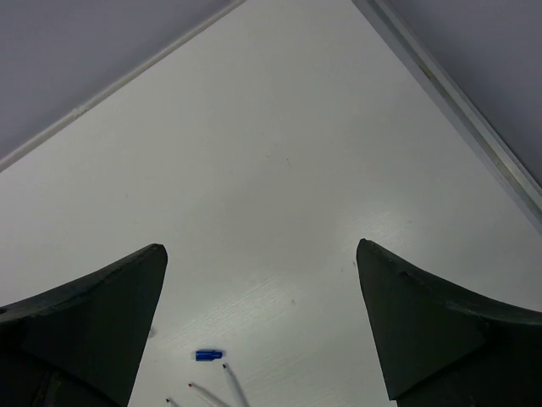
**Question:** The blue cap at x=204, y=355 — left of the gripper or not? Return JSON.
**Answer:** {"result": true}

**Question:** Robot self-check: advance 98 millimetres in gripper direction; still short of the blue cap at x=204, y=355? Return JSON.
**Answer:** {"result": false}

